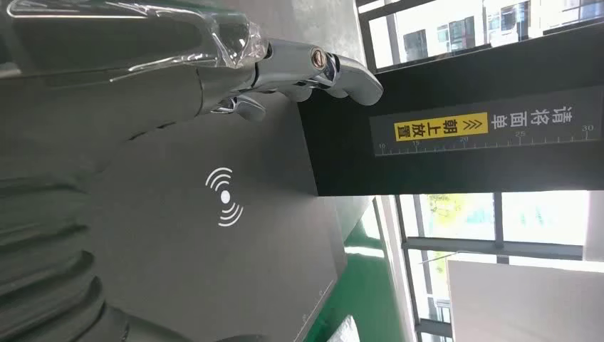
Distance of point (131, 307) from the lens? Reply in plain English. 17.8 cm from the camera.
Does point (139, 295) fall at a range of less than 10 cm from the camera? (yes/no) No
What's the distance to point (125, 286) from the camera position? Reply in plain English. About 17.5 cm.
